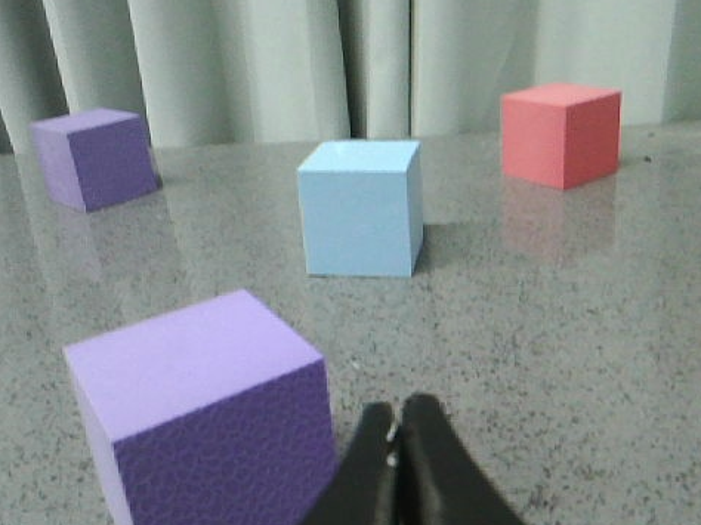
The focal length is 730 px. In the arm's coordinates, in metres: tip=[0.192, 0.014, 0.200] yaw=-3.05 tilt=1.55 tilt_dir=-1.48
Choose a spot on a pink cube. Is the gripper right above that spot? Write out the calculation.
Pink cube: at (558, 127)
Where the gripper would land: below the picture
Error right in the picture ≈ 0.105 m
Error up in the picture ≈ 0.403 m
Picture right, in the arm's axes = (cos(yaw), sin(yaw)) = (cos(-3.05), sin(-3.05)) = (-0.996, -0.091)
Picture up, in the arm's axes = (-sin(yaw), cos(yaw)) = (0.091, -0.996)
Move = error right × picture right + error up × picture up = 0.105 × (-0.996, -0.091) + 0.403 × (0.091, -0.996) = (-0.068, -0.411) m
Goal = tip + move = (0.192, 0.014) + (-0.068, -0.411) = (0.124, -0.397) m
Length of the move = √((-0.068)² + (-0.411)²) = 0.417 m
Lined up (within 0.02 m)? 0.417 ≥ 0.02, so no
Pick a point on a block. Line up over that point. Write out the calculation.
Block: at (203, 401)
Where the gripper would land: below the picture
Error right in the picture ≈ -0.057 m
Error up in the picture ≈ 0.069 m
Picture right, in the arm's axes = (cos(yaw), sin(yaw)) = (cos(-3.05), sin(-3.05)) = (-0.996, -0.091)
Picture up, in the arm's axes = (-sin(yaw), cos(yaw)) = (0.091, -0.996)
Move = error right × picture right + error up × picture up = -0.057 × (-0.996, -0.091) + 0.069 × (0.091, -0.996) = (0.063, -0.064) m
Goal = tip + move = (0.192, 0.014) + (0.063, -0.064) = (0.255, -0.050) m
Length of the move = √(0.063² + (-0.064)²) = 0.090 m
Lined up already (within 0.02 m)? 0.090 ≥ 0.02, so no
